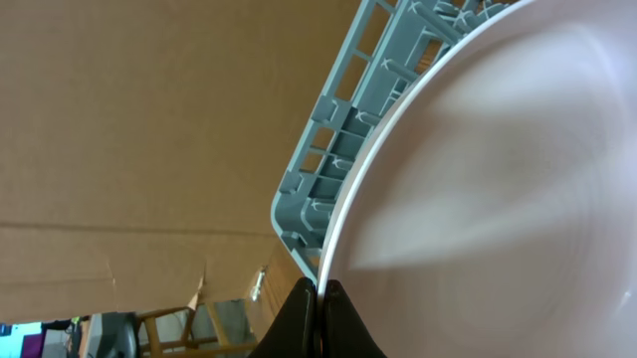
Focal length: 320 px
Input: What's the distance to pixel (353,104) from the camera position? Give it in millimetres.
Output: 371
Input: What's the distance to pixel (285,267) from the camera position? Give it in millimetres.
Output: 532
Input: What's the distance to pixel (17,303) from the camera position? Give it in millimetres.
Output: 374
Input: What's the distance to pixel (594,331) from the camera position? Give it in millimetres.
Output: 153
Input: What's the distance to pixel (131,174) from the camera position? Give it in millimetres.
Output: 369
